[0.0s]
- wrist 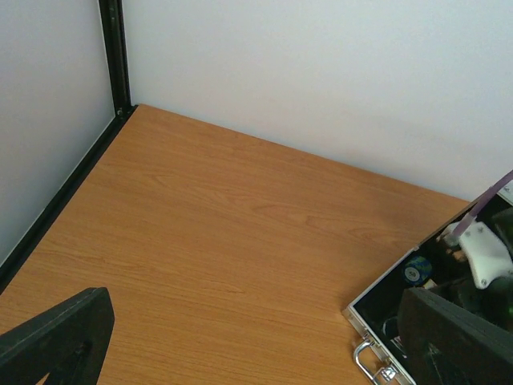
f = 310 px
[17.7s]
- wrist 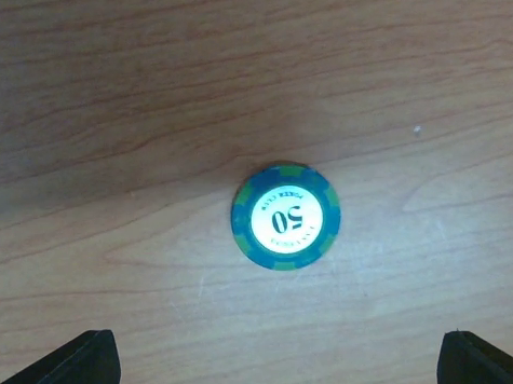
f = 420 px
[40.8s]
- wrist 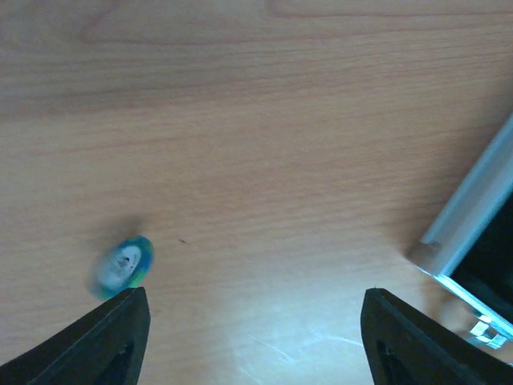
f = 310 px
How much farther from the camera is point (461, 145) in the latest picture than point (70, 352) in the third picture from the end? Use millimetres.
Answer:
123 mm
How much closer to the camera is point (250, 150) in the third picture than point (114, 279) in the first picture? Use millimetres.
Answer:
275 mm
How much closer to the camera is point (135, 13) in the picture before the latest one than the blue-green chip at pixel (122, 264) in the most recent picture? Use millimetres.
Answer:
43 mm
